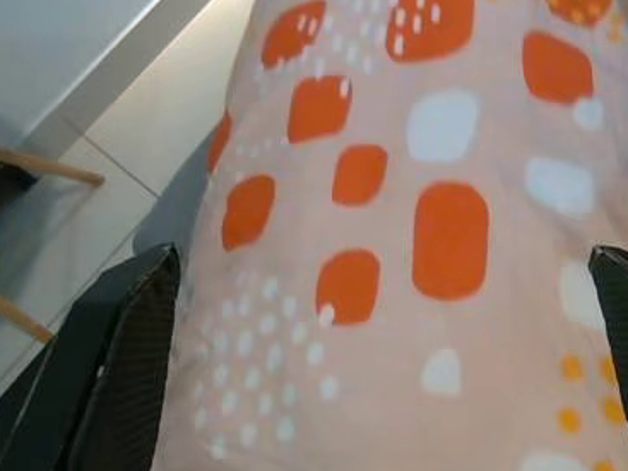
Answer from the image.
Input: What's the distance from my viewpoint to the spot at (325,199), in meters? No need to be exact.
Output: Close to 0.39m.
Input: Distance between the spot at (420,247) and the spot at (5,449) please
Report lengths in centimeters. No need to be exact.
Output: roughly 29cm
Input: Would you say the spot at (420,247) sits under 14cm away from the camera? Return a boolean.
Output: false
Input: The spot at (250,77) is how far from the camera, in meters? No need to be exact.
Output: Approximately 0.48m.
